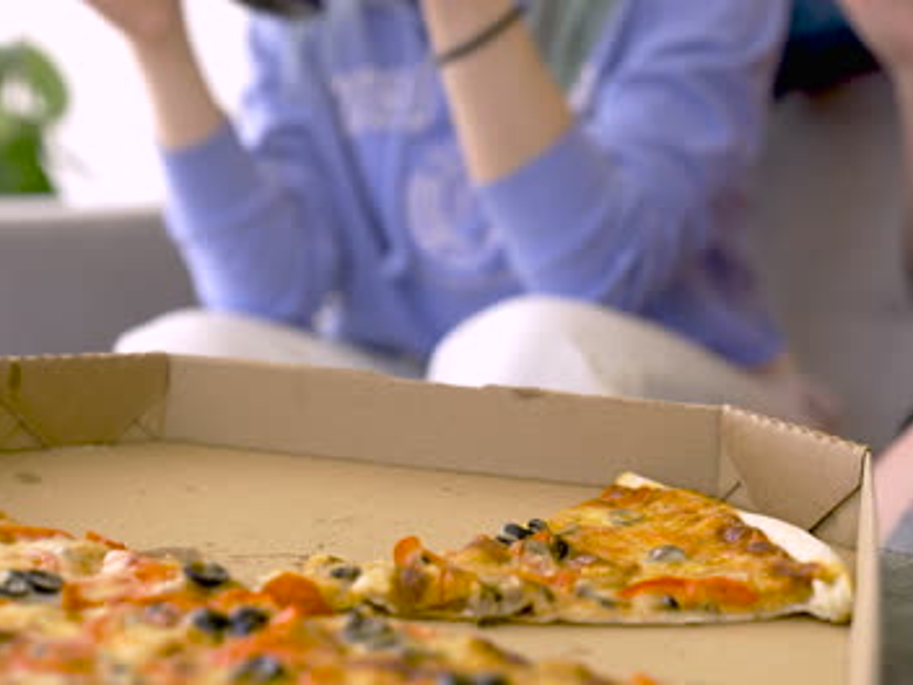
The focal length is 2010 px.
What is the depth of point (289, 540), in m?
1.292
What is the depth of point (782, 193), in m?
2.452
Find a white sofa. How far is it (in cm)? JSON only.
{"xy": [794, 263], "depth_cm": 246.9}
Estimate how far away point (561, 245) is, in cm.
204.1
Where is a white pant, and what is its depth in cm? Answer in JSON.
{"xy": [517, 354], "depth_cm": 176.1}
